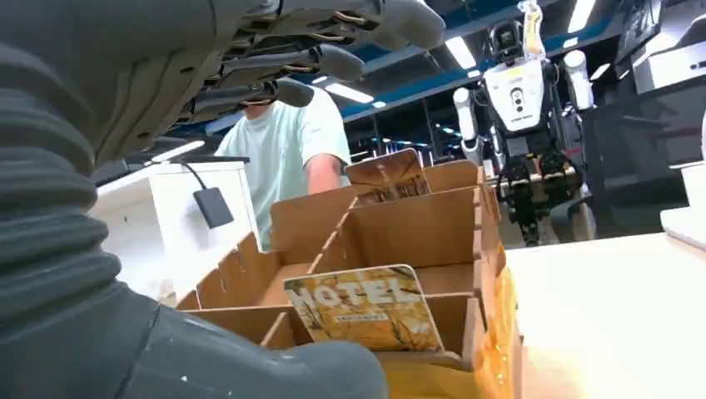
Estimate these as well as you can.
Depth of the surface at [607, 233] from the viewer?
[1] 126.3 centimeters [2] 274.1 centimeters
1
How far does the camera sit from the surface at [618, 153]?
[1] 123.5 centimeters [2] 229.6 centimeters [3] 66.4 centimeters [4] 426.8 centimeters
1
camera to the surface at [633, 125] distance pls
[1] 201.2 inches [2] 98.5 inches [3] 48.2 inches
3
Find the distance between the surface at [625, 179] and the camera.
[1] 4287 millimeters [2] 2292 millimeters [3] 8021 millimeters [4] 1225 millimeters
4
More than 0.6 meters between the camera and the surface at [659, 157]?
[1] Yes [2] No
1
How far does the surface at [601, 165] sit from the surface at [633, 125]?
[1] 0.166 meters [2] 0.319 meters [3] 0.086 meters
1
